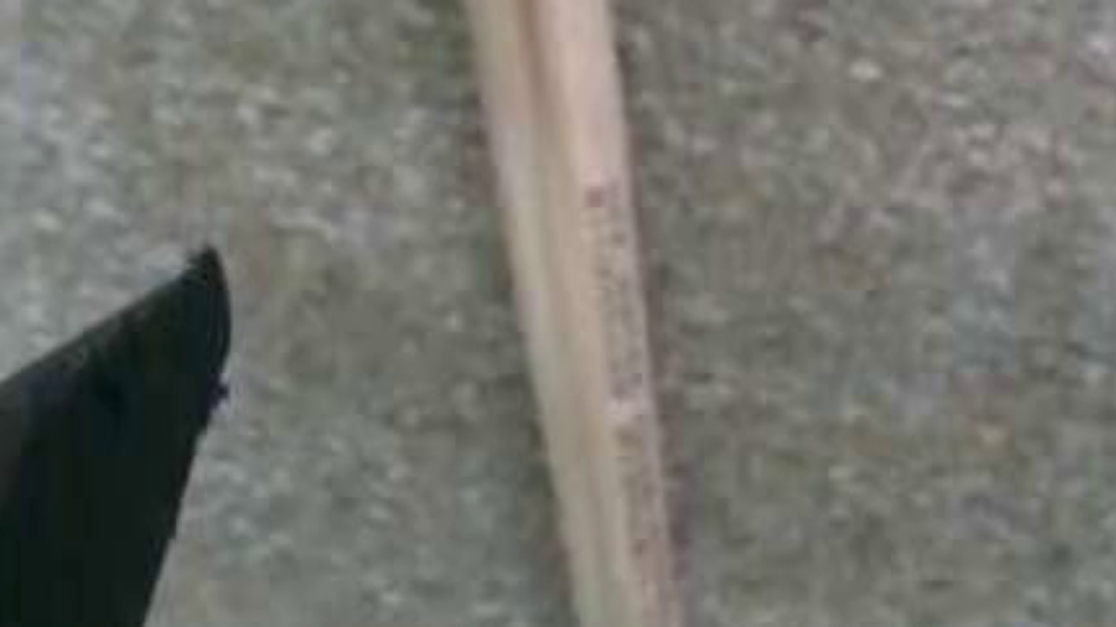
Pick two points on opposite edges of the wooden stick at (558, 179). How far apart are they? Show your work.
Real size ≈ 1.5 cm
Opposite edges: (496, 187), (630, 170)
Apparent size = √((630 - 496)² + (187 - 170)²) = 135 px
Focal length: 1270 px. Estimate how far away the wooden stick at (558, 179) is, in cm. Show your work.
Distance = focal length · real size / apparent size = 1270 · 1.5 / 135 = 14.1 cm
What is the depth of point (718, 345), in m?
0.15
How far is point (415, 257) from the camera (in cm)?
15.2
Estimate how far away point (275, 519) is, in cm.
16.7
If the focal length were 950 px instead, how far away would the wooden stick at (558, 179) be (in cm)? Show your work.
Distance = focal length · real size / apparent size = 950 · 1.5 / 135 = 10.6 cm
